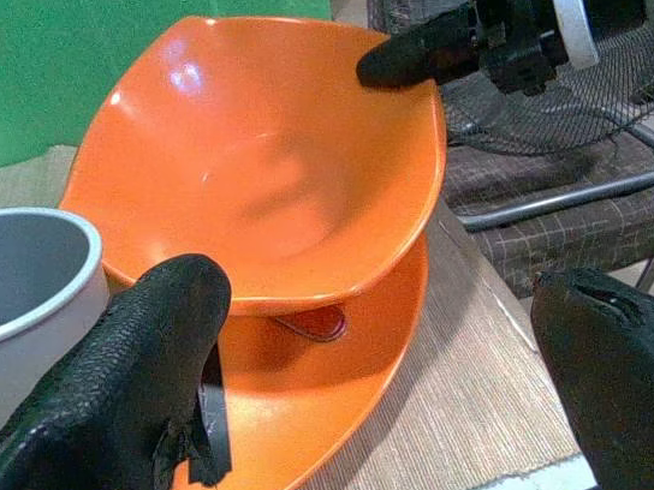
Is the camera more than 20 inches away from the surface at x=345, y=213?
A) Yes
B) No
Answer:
B) No
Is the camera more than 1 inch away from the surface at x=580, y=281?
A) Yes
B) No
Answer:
A) Yes
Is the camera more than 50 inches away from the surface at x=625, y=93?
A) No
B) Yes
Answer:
A) No
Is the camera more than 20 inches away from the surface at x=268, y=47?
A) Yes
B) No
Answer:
B) No
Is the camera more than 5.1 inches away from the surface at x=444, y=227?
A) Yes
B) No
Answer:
A) Yes
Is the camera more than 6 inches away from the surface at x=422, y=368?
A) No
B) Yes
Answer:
B) Yes
